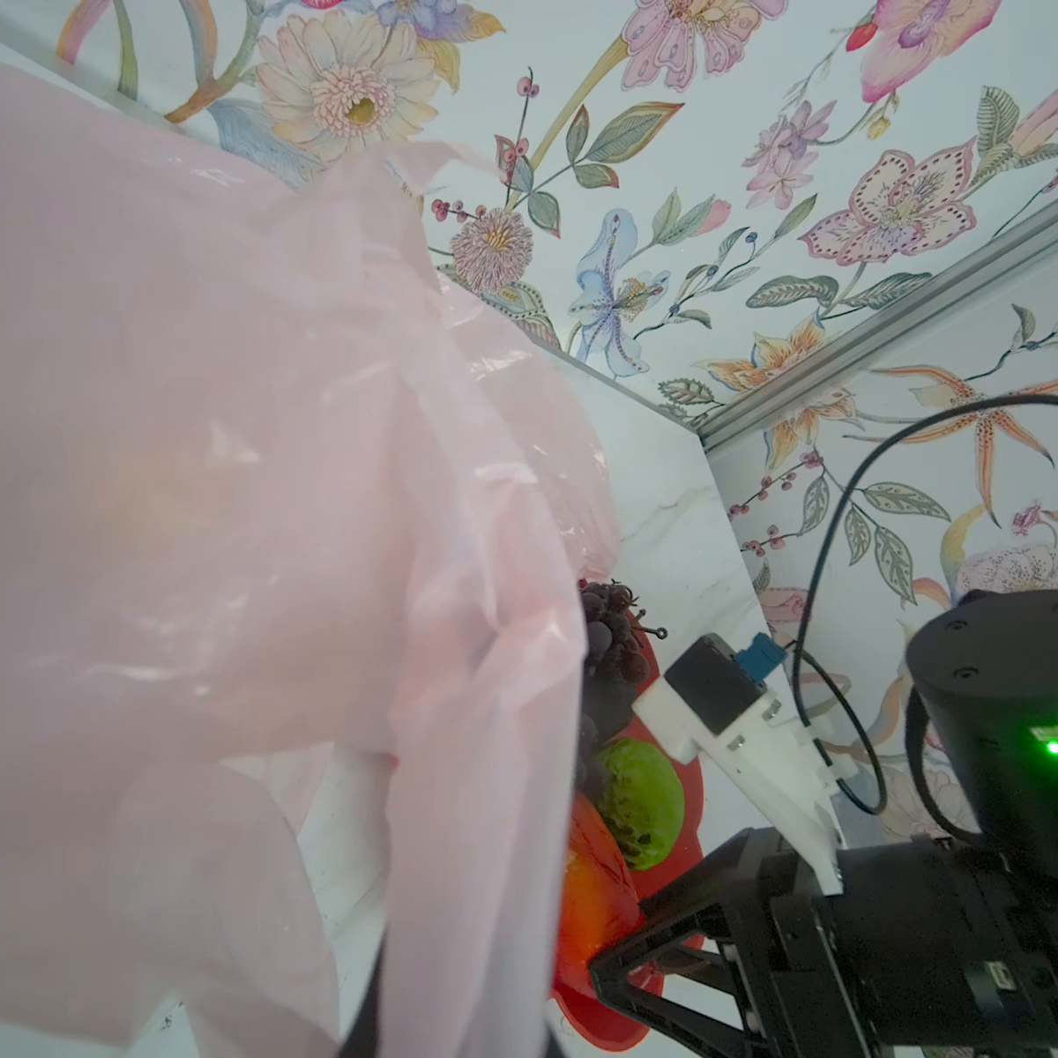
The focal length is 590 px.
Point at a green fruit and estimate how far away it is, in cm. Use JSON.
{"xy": [643, 806], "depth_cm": 33.2}
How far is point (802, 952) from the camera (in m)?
0.19
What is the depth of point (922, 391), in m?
0.70
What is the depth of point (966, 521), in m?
0.65
